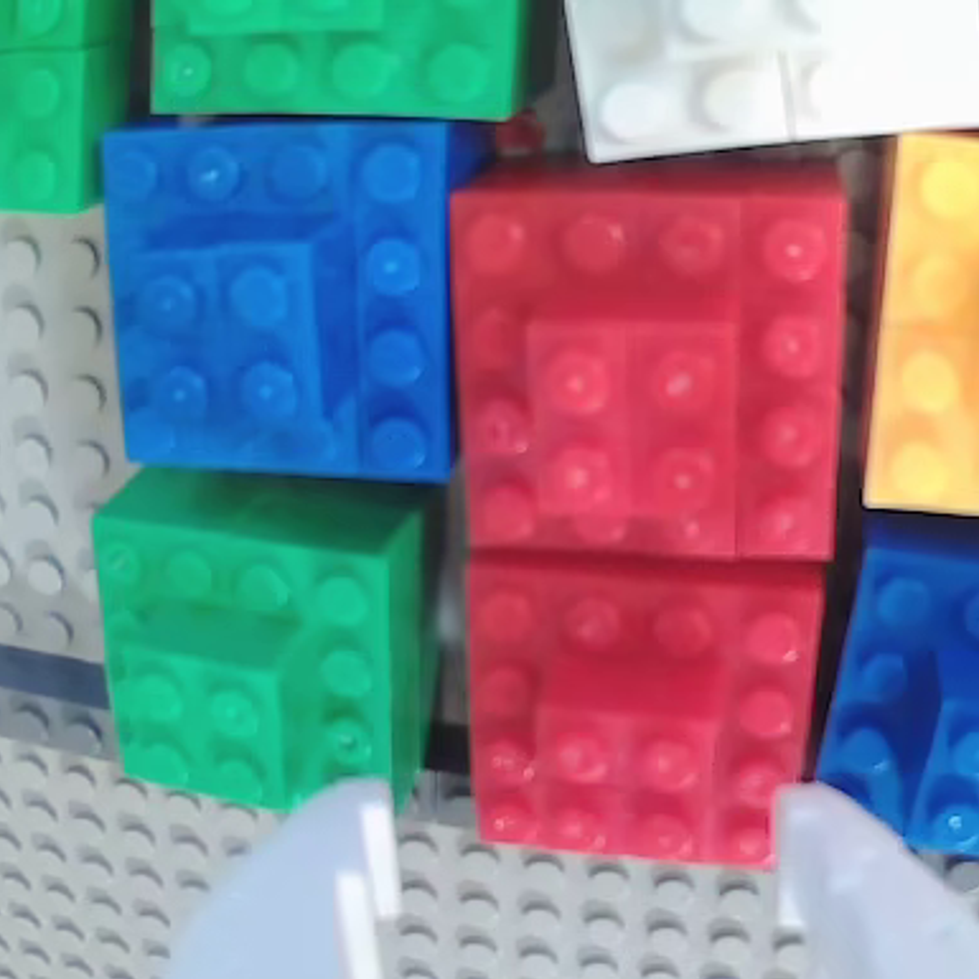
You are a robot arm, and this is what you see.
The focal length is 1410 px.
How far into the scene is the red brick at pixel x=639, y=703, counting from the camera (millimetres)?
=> ~121 millimetres
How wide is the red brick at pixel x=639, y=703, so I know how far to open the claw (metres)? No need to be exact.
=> ~0.03 metres
